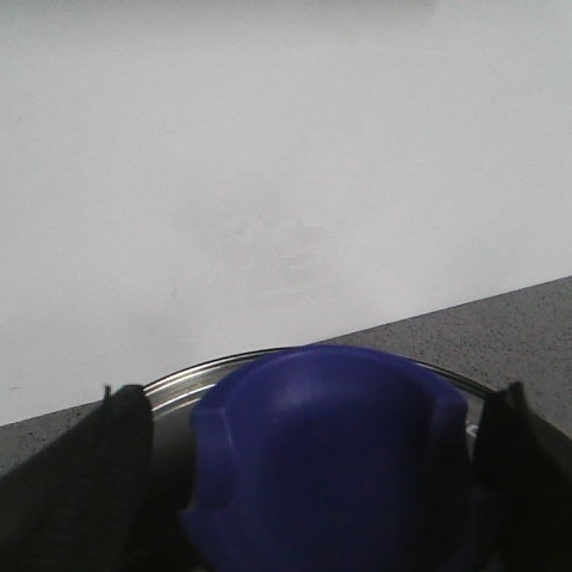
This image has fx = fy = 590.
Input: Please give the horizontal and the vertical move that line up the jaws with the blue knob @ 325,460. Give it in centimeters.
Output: 0.2 centimetres right; 0.8 centimetres down
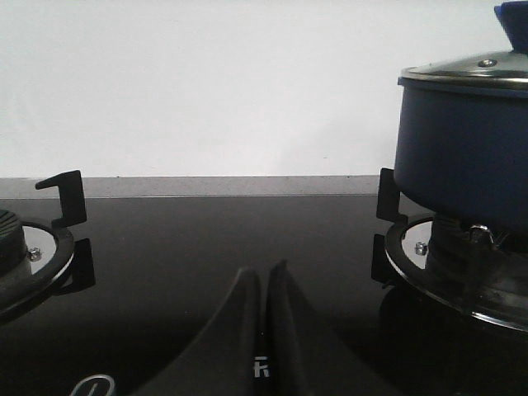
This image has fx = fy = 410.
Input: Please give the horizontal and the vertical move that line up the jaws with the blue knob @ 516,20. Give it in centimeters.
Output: 16.8 centimetres right; 7.7 centimetres up
